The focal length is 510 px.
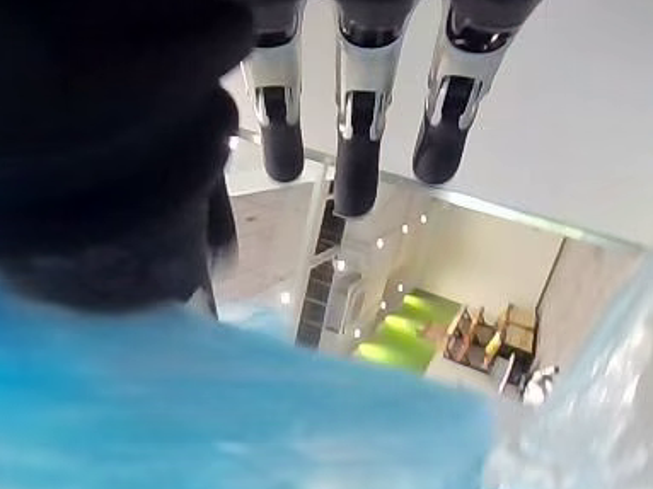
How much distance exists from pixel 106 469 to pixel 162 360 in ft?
0.07

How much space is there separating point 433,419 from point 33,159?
0.11 meters

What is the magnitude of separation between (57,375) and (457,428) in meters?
0.09

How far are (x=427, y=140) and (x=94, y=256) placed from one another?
10.0 centimetres

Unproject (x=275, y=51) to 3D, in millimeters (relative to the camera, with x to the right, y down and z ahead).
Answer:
(-15, -56, 153)

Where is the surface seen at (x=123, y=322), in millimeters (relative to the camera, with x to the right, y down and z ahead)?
(-31, 12, 77)

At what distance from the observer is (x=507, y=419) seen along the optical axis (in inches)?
7.26

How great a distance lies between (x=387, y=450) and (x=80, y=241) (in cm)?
6.5

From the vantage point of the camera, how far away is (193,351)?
0.08m

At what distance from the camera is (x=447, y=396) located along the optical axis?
0.13 m

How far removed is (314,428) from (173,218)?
0.05m

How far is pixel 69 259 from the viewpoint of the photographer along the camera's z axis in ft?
0.21

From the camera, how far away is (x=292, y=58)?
0.16 metres

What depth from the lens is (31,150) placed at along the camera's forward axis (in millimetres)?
50

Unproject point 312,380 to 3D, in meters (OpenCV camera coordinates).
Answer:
(-0.003, 0.023, 0.088)

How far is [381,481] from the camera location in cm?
9.5

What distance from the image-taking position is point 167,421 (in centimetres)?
7.9

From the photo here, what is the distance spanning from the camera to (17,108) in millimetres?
47
